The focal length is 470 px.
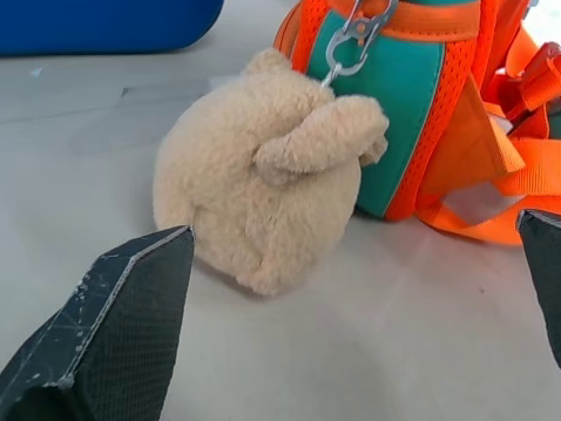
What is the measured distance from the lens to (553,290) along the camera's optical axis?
85 millimetres

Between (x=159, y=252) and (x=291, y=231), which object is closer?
(x=159, y=252)

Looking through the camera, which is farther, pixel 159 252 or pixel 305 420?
pixel 305 420

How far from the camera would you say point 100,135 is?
0.782 ft

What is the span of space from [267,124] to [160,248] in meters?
0.078

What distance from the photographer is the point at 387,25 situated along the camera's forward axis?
16.7 centimetres

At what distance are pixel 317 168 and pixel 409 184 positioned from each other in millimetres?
72

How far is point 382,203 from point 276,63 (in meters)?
0.079

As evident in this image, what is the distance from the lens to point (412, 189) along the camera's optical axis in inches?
8.07

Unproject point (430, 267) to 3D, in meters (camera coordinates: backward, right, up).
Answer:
(-0.203, 0.067, -0.026)

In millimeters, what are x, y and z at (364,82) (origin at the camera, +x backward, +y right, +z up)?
(-180, 33, 50)

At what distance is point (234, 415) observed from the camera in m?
0.134

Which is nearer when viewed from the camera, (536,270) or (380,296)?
(536,270)

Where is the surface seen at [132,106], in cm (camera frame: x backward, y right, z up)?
(-27.1, -8.4, 6.0)

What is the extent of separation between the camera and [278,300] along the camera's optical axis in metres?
0.169

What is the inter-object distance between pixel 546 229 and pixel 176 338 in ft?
0.250

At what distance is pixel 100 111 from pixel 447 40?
0.184 metres

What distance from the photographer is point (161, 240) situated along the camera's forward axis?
0.088m

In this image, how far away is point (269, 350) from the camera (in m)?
0.153

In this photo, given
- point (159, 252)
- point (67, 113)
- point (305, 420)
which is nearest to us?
point (159, 252)

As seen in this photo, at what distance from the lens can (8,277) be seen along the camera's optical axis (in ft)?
0.512

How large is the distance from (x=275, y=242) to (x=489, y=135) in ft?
0.325

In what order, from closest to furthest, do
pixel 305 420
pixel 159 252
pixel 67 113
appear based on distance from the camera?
pixel 159 252 < pixel 305 420 < pixel 67 113
